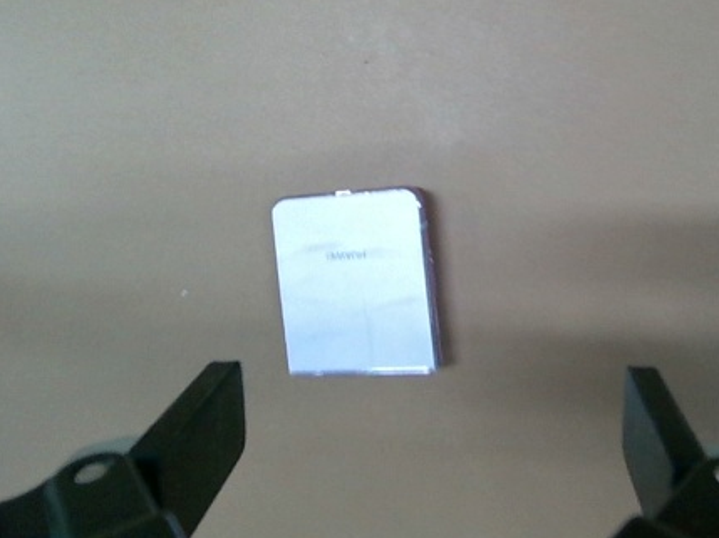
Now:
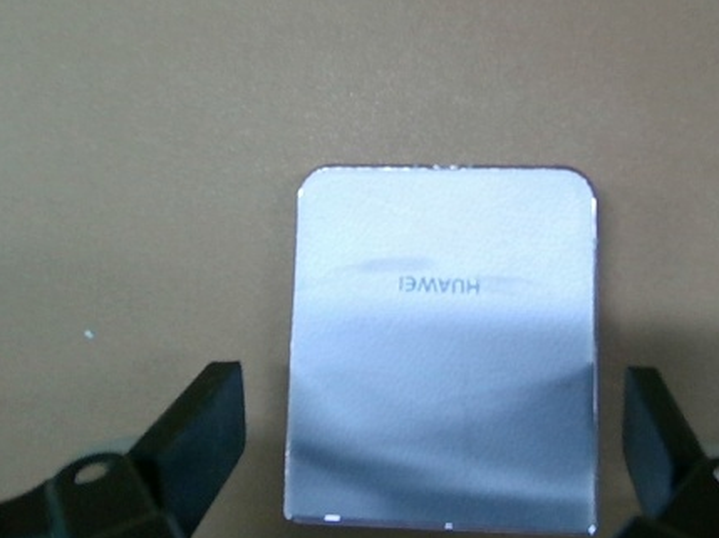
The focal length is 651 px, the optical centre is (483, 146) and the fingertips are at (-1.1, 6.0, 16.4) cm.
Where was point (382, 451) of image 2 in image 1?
[331, 339]
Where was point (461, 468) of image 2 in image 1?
[368, 344]
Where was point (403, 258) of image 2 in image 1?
[327, 243]
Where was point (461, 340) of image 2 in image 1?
[360, 281]
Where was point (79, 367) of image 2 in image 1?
[183, 310]
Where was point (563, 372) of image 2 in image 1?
[411, 293]
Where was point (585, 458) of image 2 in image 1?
[426, 334]
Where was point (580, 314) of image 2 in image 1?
[416, 263]
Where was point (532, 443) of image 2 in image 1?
[400, 329]
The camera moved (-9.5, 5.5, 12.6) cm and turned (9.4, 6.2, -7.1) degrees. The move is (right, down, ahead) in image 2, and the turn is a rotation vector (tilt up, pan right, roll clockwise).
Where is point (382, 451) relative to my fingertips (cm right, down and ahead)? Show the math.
Same point in image 1: (331, 339)
Lens distortion: small
With the camera's turn undone = (331, 339) rotated by (-9.4, -6.2, 7.1) degrees = (209, 444)
Shift in x = 209 − 382 = -173 px
Pixels from centre = 209 − 483 = -274 px
Depth = (focal length × move right − pixels from centre × move ahead) / shift = (651 × (-9.5) − (-274) × 12.6) / (-173) = (-6184.5 − (-3452.4)) / (-173) = -2732.1 / (-173) = 15.8 cm
Right of the camera = (x − centre x) × depth / focal length = (382 − 483) × 15.8 / 651 = -2.5 cm
Down from the camera = (y − centre y) × depth / focal length = (451 − 146) × 15.8 / 651 = 7.4 cm
Offset = (right, down, depth) − fingertips = (-2.5, 7.4, 15.8) − (-1.1, 6.0, 16.4) = (-1.4, 1.4, -0.6) cm
Between the fingers? maybe
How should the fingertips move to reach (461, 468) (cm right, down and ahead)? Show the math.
Same point in image 1: (368, 344)
Lens distortion: small
With the camera's turn undone = (368, 344) rotated by (-9.4, -6.2, 7.1) degrees = (250, 453)
Shift in x = 250 − 461 = -211 px
Pixels from centre = 250 − 483 = -233 px
Depth = (focal length × move right − pixels from centre × move ahead) / shift = (651 × (-9.5) − (-233) × 12.6) / (-211) = (-6184.5 − (-2935.8)) / (-211) = -3248.7 / (-211) = 15.4 cm
Right of the camera = (x − centre x) × depth / focal length = (461 − 483) × 15.4 / 651 = -0.5 cm
Down from the camera = (y − centre y) × depth / focal length = (468 − 146) × 15.4 / 651 = 7.6 cm
Offset = (right, down, depth) − fingertips = (-0.5, 7.6, 15.4) − (-1.1, 6.0, 16.4) = (0.6, 1.6, -1.0) cm
Between the fingers? maybe
